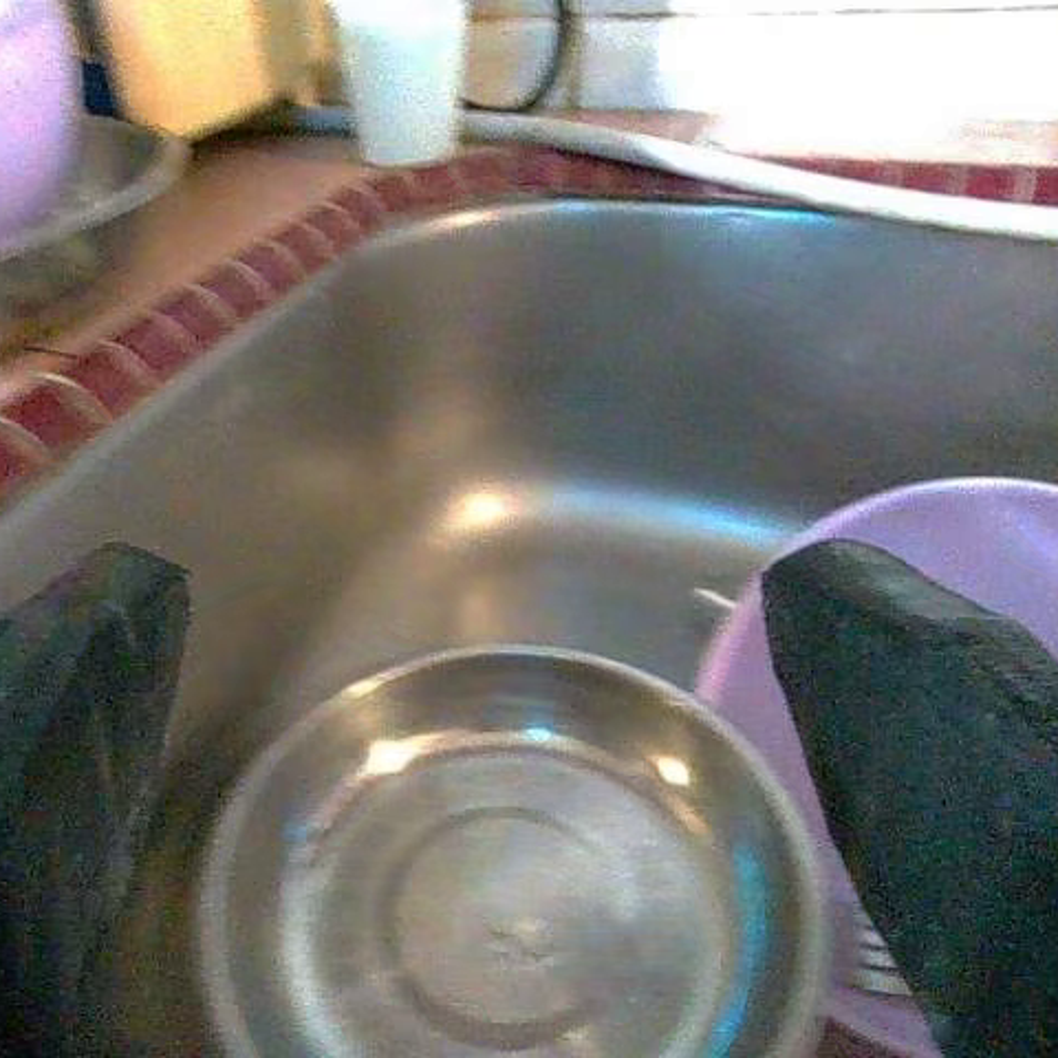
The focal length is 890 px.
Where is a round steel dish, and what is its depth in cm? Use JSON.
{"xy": [510, 884], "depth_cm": 26.4}
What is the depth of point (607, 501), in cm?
35.7
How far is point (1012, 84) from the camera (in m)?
0.324
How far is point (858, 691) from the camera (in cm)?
8.3
